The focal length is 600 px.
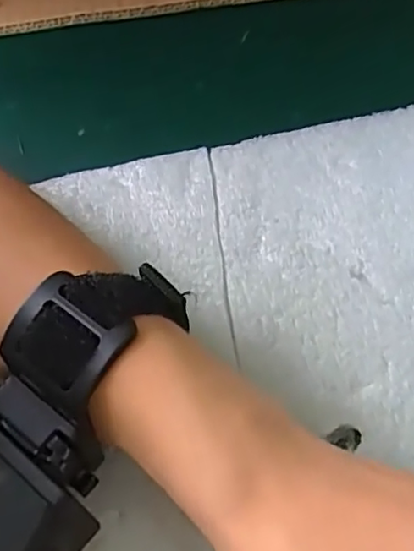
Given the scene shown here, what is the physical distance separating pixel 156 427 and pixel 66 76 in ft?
0.751

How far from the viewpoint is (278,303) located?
0.242m

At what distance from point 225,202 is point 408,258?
0.081 meters

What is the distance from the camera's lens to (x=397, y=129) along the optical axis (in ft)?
0.881

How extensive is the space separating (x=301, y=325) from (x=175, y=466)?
9.0 centimetres

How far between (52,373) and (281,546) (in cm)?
8.0

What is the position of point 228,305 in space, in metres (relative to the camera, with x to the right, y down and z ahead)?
(0.009, 0.012, 0.244)

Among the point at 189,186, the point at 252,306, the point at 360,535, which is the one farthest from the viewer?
the point at 189,186

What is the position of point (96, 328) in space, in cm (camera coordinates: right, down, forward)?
(-3.3, 1.5, 18.3)

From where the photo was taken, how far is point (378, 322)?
9.29 inches

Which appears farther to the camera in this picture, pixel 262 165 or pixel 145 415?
pixel 262 165

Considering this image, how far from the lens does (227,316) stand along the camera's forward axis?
9.58 inches

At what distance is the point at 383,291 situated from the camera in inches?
9.47

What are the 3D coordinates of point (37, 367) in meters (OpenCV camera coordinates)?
(-0.051, 0.027, 0.187)

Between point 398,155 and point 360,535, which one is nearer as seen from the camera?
point 360,535

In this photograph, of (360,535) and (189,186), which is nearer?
(360,535)

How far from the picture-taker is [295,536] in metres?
0.153

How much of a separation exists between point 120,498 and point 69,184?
0.136m

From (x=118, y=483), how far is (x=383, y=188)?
0.159 meters

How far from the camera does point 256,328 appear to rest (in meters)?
0.240

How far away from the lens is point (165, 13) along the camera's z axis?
32.5cm

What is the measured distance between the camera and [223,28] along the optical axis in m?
0.323

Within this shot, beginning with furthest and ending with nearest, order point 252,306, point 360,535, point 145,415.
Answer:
point 252,306 > point 145,415 > point 360,535
